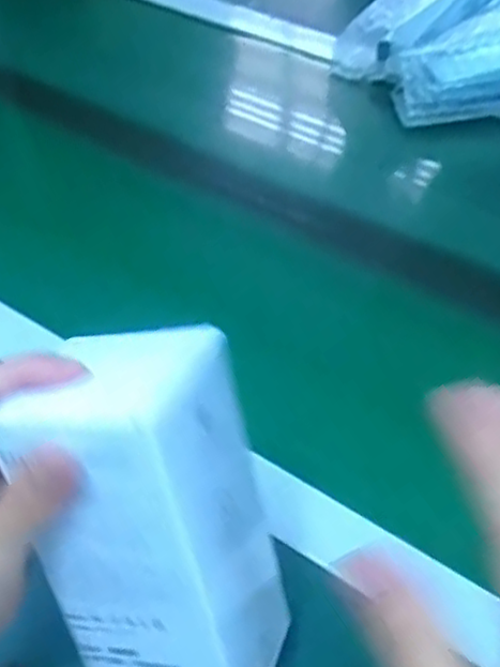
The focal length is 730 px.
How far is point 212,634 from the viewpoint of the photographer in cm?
27.6

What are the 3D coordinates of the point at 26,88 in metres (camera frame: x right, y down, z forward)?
(-0.239, -0.252, 0.782)

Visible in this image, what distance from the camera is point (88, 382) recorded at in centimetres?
27.2

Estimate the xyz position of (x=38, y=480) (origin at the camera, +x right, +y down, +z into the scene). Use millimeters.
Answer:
(-78, 54, 255)

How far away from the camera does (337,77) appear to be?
724mm

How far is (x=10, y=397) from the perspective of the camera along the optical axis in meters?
0.271

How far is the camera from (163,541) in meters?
0.258

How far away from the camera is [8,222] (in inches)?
39.02

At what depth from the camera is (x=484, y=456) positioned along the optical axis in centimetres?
20.9

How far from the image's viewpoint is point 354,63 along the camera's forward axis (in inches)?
28.57

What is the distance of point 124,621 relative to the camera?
28.5cm
